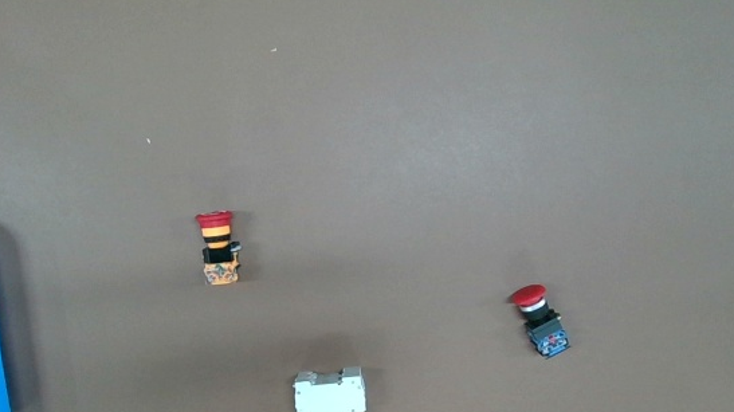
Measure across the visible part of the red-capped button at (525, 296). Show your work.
Real size: about 3.8 cm
Endpoints: (512, 301), (545, 290)
Size in the image = sqrt((545 - 512)^2 + (301 - 290)^2) = 35 px
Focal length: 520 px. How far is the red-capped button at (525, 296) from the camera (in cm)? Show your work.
Distance = focal length * real size / size in the image = 520 * 3.8 / 35 = 56.5 cm
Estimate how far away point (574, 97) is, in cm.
56.4
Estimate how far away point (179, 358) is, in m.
0.599
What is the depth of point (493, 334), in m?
0.606
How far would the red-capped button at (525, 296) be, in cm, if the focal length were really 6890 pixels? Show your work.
Distance = focal length * real size / size in the image = 6890 * 3.8 / 35 = 748.1 cm
